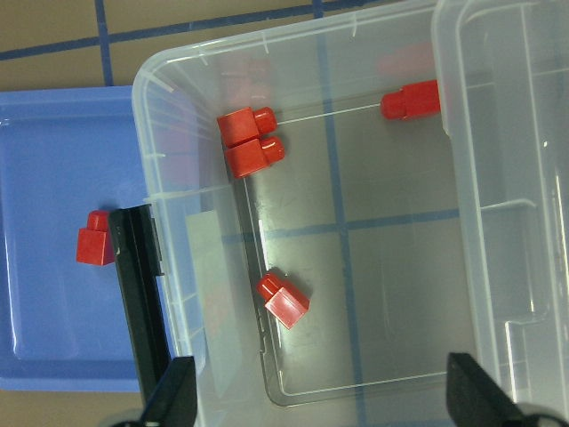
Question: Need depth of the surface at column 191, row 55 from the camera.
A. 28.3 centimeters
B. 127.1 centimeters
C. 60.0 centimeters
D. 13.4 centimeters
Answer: A

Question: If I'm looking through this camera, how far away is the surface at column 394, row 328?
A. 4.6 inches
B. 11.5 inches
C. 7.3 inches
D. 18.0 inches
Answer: D

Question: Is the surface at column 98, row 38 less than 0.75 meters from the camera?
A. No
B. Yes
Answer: B

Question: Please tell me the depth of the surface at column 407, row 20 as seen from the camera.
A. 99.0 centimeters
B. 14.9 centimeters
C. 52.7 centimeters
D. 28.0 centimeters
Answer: D

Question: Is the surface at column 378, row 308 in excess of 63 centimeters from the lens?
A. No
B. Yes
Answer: A

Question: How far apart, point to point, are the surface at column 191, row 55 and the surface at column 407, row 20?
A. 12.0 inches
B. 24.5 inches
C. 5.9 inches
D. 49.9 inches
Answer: C

